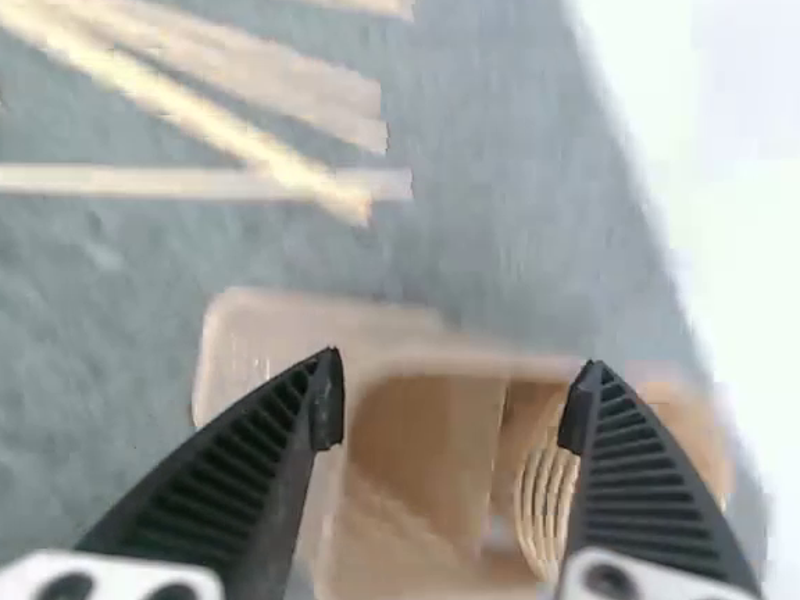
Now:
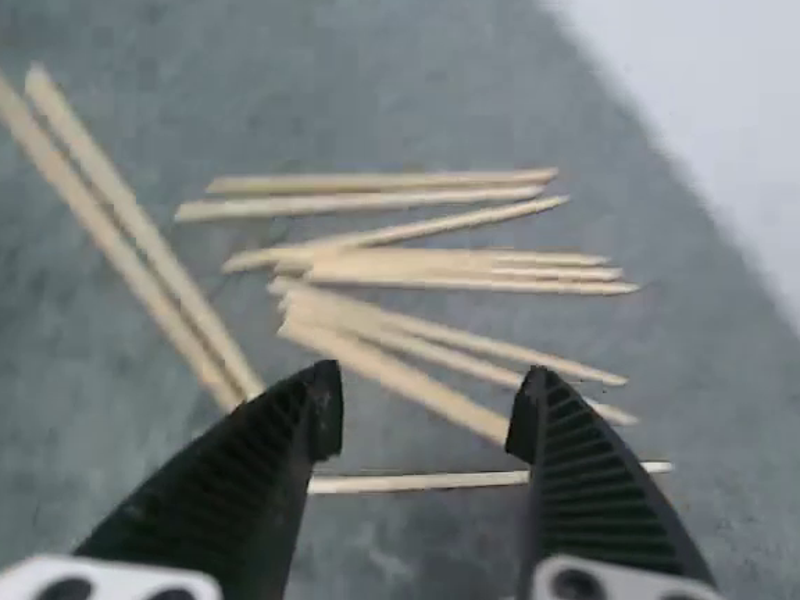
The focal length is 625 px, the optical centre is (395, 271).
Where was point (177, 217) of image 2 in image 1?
out of view
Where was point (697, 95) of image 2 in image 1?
out of view
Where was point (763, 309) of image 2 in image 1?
[562, 49]
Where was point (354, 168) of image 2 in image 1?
out of view
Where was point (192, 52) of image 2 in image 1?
out of view
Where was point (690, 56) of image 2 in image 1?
out of view
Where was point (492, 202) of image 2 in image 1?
out of view
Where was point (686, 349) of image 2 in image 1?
[467, 80]
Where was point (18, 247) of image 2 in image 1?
out of view
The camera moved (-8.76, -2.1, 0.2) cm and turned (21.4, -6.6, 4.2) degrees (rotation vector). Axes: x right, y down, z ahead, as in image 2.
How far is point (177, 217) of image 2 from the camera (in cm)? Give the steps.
Same point in image 1: out of view, so can't triangulate
Depth ≈ 27.3 cm
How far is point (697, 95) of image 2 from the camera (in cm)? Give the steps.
Same point in image 1: out of view, so can't triangulate
Depth ≈ 38.6 cm
